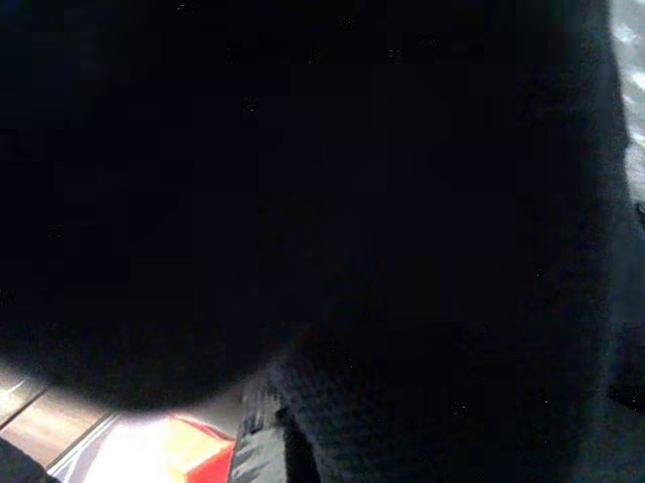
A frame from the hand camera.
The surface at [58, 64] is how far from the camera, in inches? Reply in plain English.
About 1.9 in from the camera.
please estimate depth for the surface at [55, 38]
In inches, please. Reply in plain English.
Somewhere near 1.9 in.
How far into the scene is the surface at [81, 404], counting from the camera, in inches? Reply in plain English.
Its depth is about 2.1 in.
